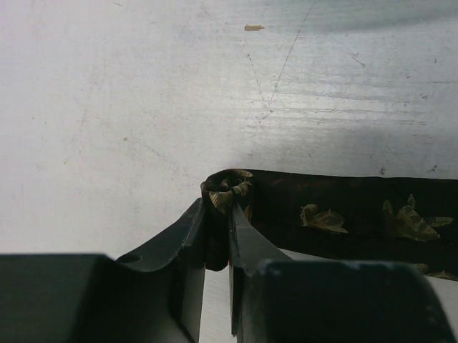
The camera is separated from the fabric at column 330, row 217 by 15.5 centimeters.
The fabric at column 330, row 217 is positioned to the gripper's right.
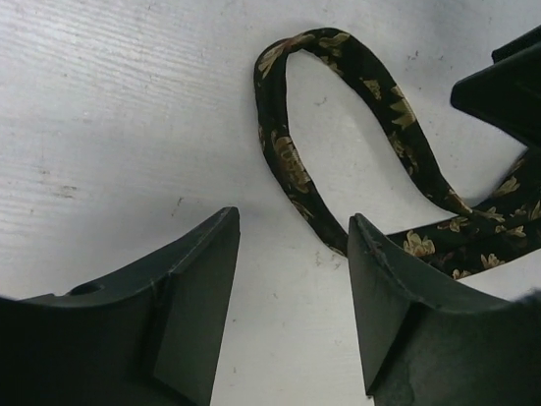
The camera is separated from the fabric at column 524, row 216 by 33.8 centimeters.
The fabric at column 524, row 216 is positioned to the gripper's right.
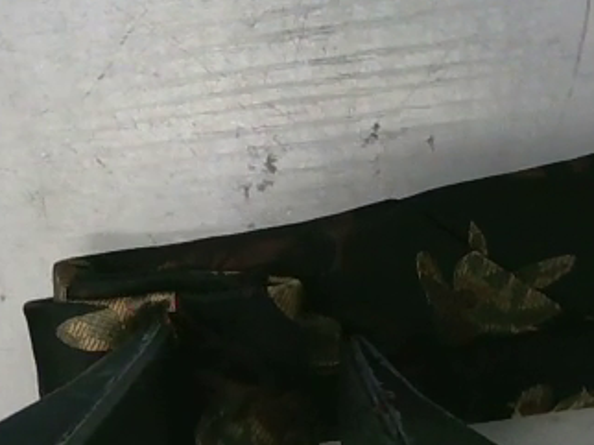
The camera is separated from the fabric at column 583, row 283 by 14.0 centimeters.
The fabric at column 583, row 283 is positioned to the gripper's right.
